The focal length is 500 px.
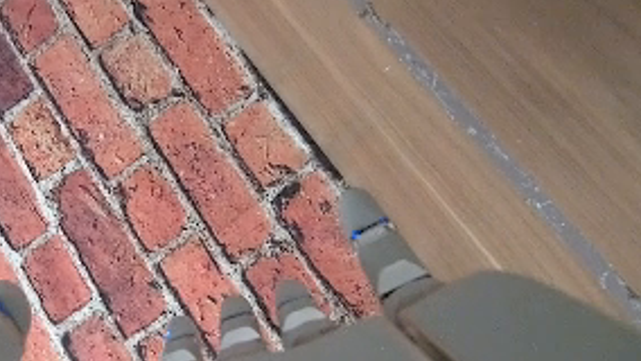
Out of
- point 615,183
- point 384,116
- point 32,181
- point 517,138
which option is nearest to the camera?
point 615,183

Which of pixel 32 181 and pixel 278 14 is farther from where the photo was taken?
pixel 32 181

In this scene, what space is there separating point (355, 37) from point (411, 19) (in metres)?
0.064

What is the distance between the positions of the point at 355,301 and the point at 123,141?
0.299m

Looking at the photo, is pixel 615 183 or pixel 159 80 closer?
pixel 615 183

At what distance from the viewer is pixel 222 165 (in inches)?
21.74

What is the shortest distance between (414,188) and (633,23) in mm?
228

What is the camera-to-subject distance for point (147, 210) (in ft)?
1.752

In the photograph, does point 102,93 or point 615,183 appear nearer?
point 615,183

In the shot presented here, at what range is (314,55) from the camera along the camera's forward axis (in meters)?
0.407

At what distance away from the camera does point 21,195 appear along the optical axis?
1.718ft

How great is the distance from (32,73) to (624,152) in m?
0.568

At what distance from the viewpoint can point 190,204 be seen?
54.1 centimetres

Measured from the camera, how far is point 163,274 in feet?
1.714

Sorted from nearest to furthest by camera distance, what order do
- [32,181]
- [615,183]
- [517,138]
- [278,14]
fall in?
[615,183]
[517,138]
[278,14]
[32,181]

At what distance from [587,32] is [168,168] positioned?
16.82 inches

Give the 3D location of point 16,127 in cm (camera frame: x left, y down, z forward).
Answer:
(36.1, -6.4, 53.9)

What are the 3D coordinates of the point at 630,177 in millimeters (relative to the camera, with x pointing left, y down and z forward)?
(-104, 1, 226)

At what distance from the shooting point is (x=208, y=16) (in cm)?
58.7

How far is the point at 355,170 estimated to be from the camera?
49.6cm

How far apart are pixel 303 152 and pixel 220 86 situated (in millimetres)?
116

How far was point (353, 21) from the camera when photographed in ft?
1.059

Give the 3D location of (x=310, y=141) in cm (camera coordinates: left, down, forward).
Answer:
(1.5, -3.8, 56.6)
